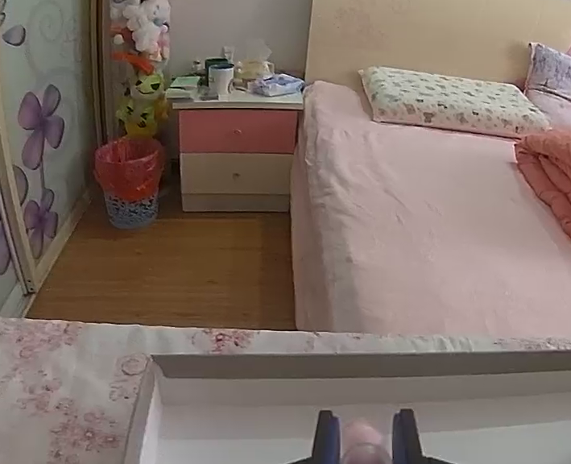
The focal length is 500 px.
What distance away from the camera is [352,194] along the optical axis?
3.730ft

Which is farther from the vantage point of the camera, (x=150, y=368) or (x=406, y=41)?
(x=406, y=41)

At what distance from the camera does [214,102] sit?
5.583ft

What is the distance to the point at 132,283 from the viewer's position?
1.53 metres

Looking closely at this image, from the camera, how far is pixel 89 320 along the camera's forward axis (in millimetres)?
1377

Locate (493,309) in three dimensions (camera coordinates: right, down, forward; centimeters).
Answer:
(35.9, 13.0, 79.8)

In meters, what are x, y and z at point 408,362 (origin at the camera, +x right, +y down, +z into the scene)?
(0.060, 0.063, 0.231)

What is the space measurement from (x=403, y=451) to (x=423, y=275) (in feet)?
2.67

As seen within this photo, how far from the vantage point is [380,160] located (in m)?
1.31

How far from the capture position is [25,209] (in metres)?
1.42

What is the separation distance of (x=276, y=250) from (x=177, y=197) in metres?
0.52

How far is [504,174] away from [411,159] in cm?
27.7

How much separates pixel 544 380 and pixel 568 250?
0.90 m

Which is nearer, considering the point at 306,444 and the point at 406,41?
the point at 306,444

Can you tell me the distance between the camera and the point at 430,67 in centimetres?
189.3

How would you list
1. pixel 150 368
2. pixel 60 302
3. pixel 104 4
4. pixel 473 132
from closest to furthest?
pixel 150 368 → pixel 60 302 → pixel 473 132 → pixel 104 4

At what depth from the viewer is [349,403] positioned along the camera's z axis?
0.23 meters

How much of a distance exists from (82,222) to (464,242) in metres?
1.46

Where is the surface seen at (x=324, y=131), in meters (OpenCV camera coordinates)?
(0.111, -0.307, 1.490)

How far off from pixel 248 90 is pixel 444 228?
40.89 inches

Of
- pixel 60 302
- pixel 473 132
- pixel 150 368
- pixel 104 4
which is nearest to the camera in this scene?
pixel 150 368

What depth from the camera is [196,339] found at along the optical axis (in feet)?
0.92

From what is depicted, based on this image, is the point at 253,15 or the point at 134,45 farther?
the point at 253,15
